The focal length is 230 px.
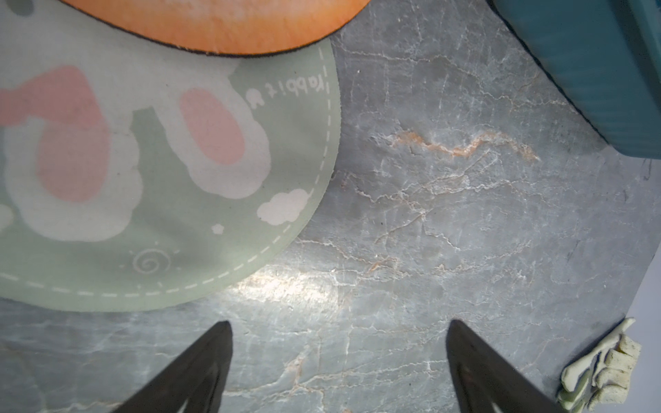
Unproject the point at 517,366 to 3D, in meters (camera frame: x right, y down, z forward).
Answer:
(0.240, 0.196, 0.298)

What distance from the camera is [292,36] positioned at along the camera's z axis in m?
0.109

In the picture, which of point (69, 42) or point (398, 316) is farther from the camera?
point (398, 316)

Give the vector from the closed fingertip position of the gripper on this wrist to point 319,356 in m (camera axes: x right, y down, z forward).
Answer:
(-0.009, 0.051, 0.069)

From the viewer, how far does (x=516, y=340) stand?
282 mm

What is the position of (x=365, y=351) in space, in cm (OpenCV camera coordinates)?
(2.7, 10.8, 18.1)

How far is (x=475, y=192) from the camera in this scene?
19.4 cm

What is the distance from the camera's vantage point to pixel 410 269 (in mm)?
182

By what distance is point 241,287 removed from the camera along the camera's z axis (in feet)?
0.430

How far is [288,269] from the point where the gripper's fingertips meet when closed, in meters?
0.054

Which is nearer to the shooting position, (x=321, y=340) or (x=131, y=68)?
(x=131, y=68)

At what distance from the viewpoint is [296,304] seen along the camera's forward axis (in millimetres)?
148

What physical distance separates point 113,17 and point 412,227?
0.185 m

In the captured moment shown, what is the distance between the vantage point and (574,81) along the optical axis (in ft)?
0.606

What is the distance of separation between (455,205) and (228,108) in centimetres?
17.4

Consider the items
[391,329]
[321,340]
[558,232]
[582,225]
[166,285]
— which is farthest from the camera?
[582,225]

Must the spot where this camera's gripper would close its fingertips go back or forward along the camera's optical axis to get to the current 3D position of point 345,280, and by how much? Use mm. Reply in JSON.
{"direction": "forward", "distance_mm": 64}

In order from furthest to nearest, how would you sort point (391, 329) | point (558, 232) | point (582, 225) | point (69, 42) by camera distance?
point (582, 225), point (558, 232), point (391, 329), point (69, 42)

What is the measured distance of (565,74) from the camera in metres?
0.182

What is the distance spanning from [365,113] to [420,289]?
0.139 meters

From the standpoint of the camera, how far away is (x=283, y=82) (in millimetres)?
119

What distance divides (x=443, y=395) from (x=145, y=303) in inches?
11.04

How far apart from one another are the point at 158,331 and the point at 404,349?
0.180m

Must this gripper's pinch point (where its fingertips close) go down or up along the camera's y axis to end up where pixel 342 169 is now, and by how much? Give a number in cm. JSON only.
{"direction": "up", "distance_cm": 7.0}

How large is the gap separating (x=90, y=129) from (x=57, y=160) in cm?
1.6

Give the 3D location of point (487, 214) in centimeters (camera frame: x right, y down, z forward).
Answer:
(14.0, 0.9, 20.7)

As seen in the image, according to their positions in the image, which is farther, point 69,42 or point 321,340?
point 321,340
